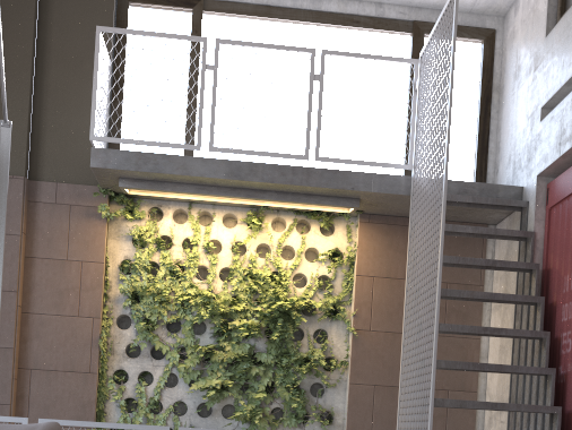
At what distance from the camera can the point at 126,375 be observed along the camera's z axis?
30.6 feet

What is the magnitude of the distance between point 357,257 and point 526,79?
6.98ft

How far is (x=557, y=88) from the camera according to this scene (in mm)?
8082

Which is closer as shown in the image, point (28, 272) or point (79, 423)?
point (79, 423)

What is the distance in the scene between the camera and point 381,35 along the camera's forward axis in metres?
9.99

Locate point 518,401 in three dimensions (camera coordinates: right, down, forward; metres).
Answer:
(1.94, 1.52, 8.10)

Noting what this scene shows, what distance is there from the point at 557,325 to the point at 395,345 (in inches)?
74.5

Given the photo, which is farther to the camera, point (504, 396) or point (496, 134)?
point (496, 134)

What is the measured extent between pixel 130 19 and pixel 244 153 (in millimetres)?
2073

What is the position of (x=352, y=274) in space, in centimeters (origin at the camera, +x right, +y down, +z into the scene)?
(62, 55, 945)

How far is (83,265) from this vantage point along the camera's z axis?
9.21 meters

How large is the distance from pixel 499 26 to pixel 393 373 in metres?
3.51

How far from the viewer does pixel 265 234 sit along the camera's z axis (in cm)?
950

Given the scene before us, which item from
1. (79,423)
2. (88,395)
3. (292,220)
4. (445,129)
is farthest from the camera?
(292,220)

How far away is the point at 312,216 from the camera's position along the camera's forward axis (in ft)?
31.0

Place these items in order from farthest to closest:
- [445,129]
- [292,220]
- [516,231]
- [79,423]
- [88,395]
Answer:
[292,220]
[88,395]
[516,231]
[445,129]
[79,423]

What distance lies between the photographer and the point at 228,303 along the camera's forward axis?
9277 mm

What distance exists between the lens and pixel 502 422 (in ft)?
27.8

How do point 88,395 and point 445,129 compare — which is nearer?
point 445,129

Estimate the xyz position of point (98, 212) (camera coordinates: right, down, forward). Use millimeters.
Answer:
(-1678, -9, 9232)

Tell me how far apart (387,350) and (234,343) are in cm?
142

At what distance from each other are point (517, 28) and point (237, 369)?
4.02 meters

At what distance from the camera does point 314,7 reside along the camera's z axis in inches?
393
